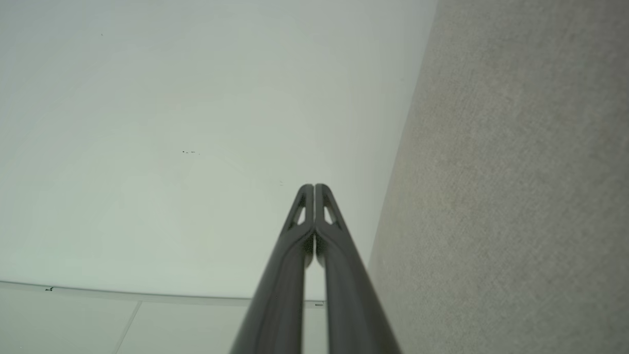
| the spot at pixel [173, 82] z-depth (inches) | 17.2 |
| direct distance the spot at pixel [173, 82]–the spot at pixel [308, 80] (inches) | 9.4 |
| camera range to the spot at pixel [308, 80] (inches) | 17.0 |
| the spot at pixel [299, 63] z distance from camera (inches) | 16.5 |
